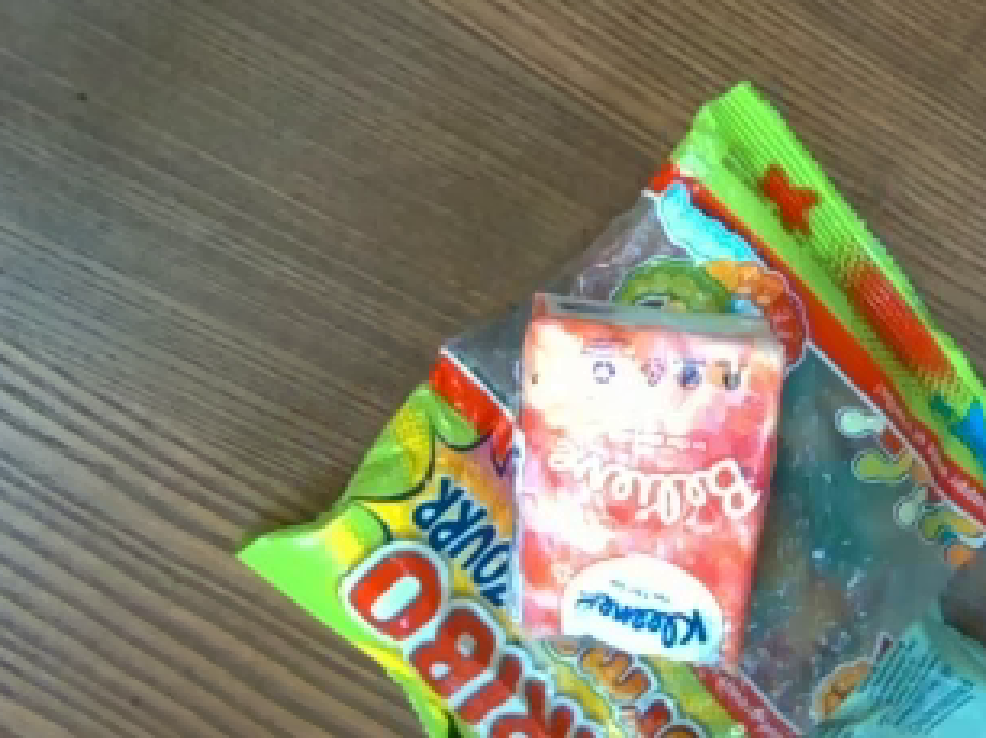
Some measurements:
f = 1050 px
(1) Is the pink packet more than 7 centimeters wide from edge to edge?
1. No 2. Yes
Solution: 1
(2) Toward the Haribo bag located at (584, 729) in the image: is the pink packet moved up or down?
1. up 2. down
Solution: 2
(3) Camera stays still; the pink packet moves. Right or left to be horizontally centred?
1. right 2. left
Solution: 2
